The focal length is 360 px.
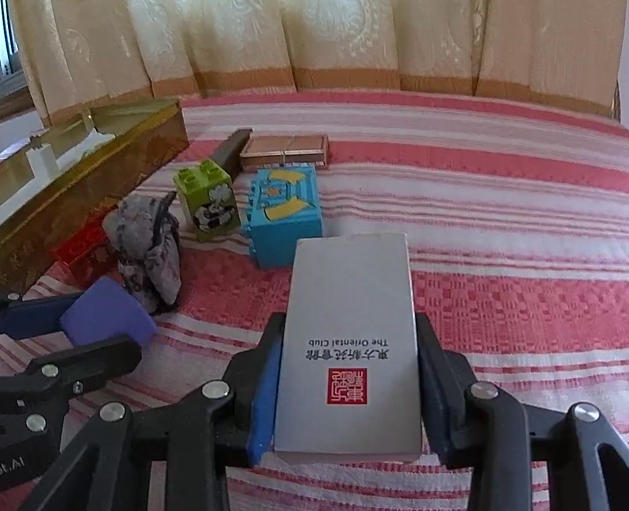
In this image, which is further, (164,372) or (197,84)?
(197,84)

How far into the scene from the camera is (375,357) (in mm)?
97

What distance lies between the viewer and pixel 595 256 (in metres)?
0.181

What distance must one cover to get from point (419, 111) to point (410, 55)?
10.8 cm

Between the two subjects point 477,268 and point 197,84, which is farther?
point 197,84

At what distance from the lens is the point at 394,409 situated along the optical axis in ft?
0.285

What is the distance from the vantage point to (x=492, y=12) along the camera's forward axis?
334mm

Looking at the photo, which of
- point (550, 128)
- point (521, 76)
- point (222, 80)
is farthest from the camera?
point (222, 80)

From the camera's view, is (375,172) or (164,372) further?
(375,172)

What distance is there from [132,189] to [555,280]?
337 mm

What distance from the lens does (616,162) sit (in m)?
0.278

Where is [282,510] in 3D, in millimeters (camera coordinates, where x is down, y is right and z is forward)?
(93, -14, 104)

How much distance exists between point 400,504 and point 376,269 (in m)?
0.087

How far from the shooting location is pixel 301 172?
0.222 metres

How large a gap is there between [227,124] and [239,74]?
135 millimetres

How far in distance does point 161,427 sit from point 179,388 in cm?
7.9

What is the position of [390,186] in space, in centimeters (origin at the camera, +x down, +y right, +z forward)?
(-5.1, 5.6, 25.8)

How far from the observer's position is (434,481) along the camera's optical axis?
4.19 inches

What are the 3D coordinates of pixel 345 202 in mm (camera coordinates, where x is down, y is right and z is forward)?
(-37, 21, 246)

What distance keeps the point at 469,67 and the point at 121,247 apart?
18.46 inches

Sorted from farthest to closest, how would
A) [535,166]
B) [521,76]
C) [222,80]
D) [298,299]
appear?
[222,80] > [521,76] > [535,166] > [298,299]

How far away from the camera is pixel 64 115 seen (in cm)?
55.0

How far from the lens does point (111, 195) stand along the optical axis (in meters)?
0.269
